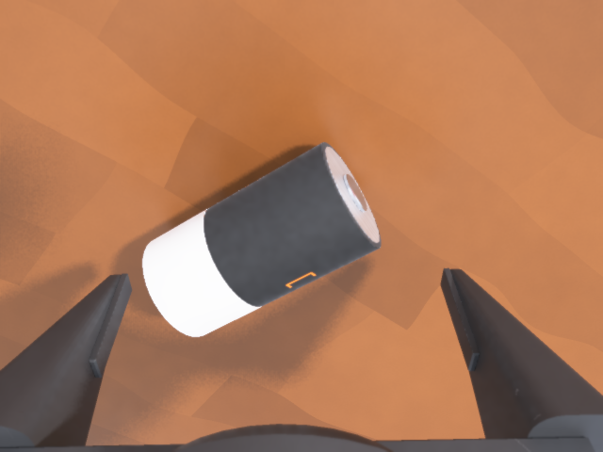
For the spot at pixel (77, 389) versus the battery at pixel (260, 243), the deeper object is the battery at pixel (260, 243).
Comparing how far the spot at pixel (471, 422) and the spot at pixel (98, 192) are from the camera, the nearer is the spot at pixel (98, 192).
From the lens, the spot at pixel (386, 8) is about 13.4 cm away.
The camera's distance to the spot at pixel (477, 164) comes out to 16.2 cm.
The camera sees the spot at pixel (291, 116) at a depth of 15.0 cm.
